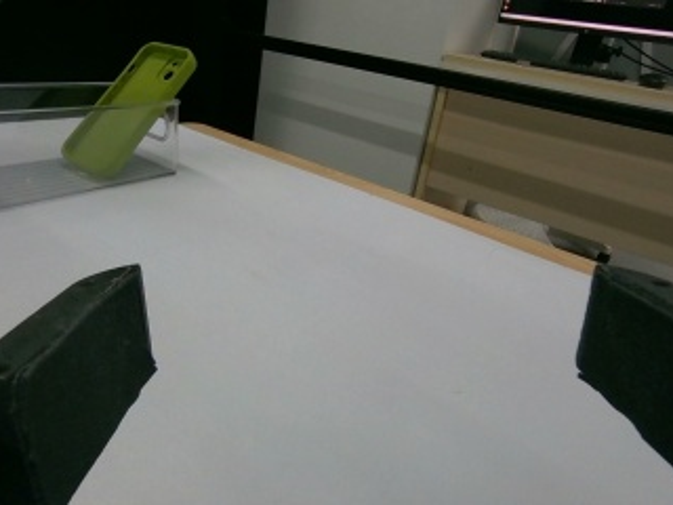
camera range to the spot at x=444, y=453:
0.204 m
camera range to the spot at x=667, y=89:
1.176 m
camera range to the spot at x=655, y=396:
0.073 m
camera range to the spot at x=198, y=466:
0.179 m
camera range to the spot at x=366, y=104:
1.578 m
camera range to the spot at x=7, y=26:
1.024 m
